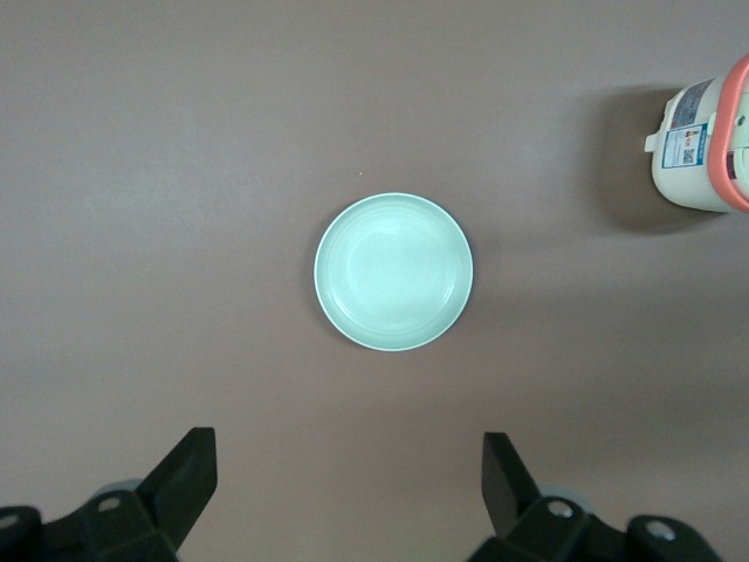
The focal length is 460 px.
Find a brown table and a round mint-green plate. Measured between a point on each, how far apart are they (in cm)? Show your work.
Brown table: pixel (177, 176), depth ≈ 52.2 cm
Round mint-green plate: pixel (394, 273), depth ≈ 54.7 cm
Offset across the image ≈ 27.6 cm
Depth offset = 54.7 − 52.2 = 2.5 cm
Total distance = √(offset across the image² + depth offset²) = √(27.6² + 2.5²) = 27.7 cm
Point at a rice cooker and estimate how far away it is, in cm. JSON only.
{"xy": [702, 145], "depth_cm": 43.5}
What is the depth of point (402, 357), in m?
0.569
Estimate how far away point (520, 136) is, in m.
0.521
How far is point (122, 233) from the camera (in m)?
0.533
